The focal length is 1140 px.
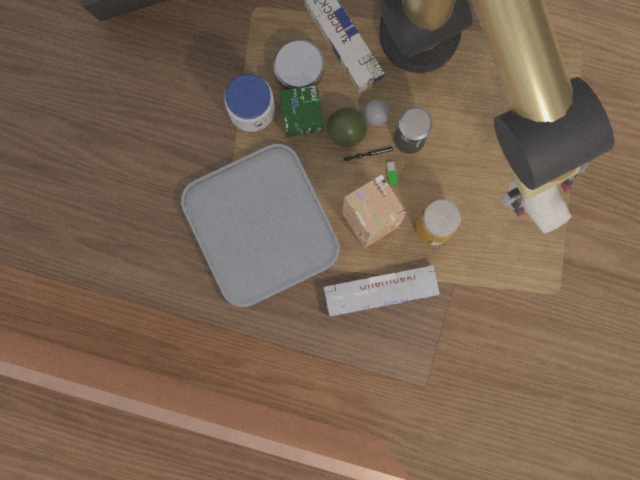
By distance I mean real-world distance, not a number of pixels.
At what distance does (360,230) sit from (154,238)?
36.1 centimetres

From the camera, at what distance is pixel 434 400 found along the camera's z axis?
2.62 metres

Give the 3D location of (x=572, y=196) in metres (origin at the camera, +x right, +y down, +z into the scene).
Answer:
(0.590, -0.102, 2.665)

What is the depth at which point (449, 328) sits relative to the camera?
263.4cm

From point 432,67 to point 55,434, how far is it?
129.3cm

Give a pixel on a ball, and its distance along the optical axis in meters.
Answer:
[376,113], 1.879 meters

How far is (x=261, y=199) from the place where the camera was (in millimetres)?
1904

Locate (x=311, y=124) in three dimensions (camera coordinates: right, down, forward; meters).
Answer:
(-0.014, -0.187, 1.851)

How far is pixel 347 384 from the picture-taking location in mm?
2622

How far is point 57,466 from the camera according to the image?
8.541 feet

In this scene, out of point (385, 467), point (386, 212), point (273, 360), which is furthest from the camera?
point (273, 360)

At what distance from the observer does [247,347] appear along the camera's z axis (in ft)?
8.63

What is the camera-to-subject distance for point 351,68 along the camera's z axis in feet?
6.20

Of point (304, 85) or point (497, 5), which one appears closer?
point (497, 5)

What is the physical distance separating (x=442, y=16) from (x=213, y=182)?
0.47m

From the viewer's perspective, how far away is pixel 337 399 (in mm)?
2618

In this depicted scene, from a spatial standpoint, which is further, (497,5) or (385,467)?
(385,467)

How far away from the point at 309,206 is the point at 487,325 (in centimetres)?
87.4
